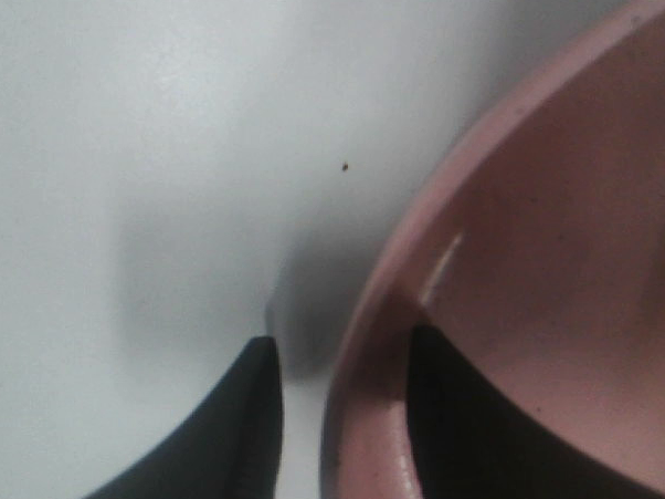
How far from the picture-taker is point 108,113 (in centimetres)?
10.6

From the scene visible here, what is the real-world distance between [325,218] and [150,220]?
36 millimetres

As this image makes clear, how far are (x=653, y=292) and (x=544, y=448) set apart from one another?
54mm

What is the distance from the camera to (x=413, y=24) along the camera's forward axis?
0.324 feet

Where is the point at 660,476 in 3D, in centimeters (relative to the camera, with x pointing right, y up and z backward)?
(7.8, -5.4, -13.5)

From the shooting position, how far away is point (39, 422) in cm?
13.6

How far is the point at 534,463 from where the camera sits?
0.231 ft

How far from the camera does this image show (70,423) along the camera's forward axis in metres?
0.136

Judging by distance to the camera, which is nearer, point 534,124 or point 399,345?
point 534,124

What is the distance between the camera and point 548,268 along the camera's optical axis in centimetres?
10.7

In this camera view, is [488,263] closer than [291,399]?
Yes

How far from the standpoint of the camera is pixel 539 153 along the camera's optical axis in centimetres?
9.9

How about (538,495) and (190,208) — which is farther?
(190,208)

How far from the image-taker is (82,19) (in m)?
0.099

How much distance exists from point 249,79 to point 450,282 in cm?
5.5

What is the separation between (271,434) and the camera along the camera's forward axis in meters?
0.108

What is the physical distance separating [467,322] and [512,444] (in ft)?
0.127

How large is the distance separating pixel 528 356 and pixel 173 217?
0.257ft

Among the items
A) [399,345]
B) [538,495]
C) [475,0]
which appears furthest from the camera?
[399,345]

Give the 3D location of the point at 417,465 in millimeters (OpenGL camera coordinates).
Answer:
(16, -40, -104)

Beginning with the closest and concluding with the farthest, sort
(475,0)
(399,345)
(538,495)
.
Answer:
(538,495) → (475,0) → (399,345)

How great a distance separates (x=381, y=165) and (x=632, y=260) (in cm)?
5.1

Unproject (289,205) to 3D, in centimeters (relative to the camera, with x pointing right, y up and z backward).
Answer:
(-0.9, 0.9, -11.2)
